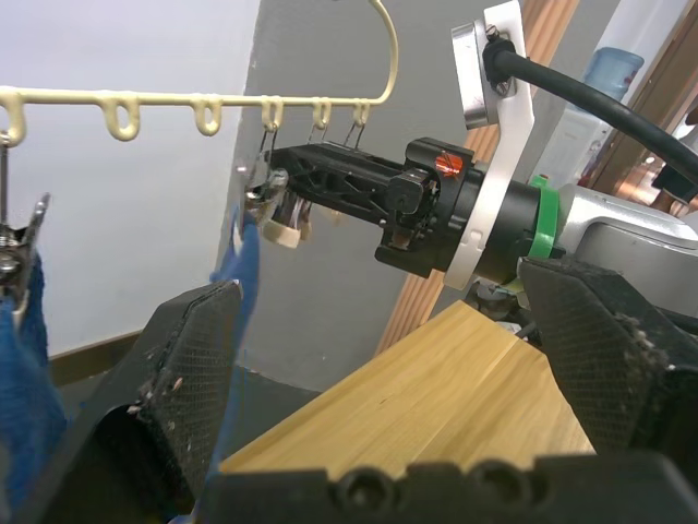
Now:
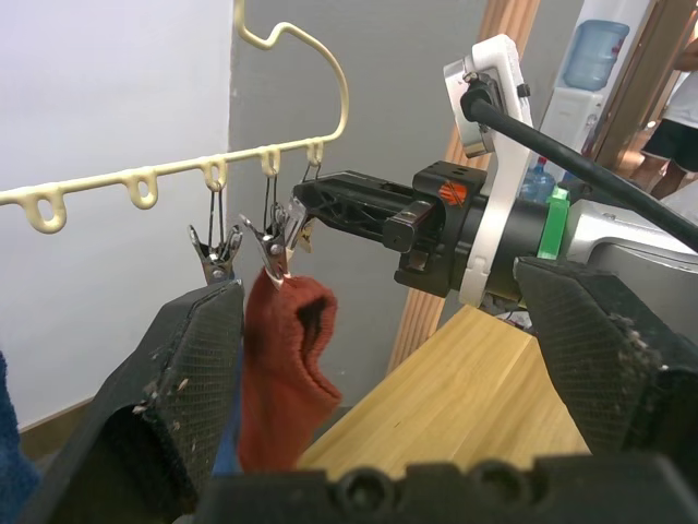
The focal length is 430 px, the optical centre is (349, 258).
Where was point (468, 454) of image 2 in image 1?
[447, 438]
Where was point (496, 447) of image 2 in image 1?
[475, 434]
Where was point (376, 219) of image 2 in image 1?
moved
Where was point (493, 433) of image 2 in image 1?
[474, 422]
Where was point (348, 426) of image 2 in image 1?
[335, 396]
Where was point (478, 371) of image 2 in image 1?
[464, 363]
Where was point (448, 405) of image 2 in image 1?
[433, 390]
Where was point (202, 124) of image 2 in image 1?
[217, 91]
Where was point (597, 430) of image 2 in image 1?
on the gripper
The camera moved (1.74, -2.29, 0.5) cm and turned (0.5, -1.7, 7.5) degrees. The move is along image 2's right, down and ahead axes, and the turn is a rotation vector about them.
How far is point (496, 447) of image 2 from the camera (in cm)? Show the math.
Match in image 1: (475, 434)
Lens distortion: small
Without the rotation = (475, 434) rotated by (-0.5, 1.7, -7.5) degrees = (512, 421)
Shift in y = 421 - 447 = -26 px
Pixels from centre = 421 - 258 = 163 px
Depth = (focal length * move down - pixels from centre * move ahead) / shift = (430 * (-2.29) - 163 * 0.5) / (-26) = (-984.7 - 81.5) / (-26) = -1066.2 / (-26) = 41.0 cm
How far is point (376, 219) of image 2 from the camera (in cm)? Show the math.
Match in image 1: it moved, so can't triangulate
Estimated depth ≈ 20.7 cm
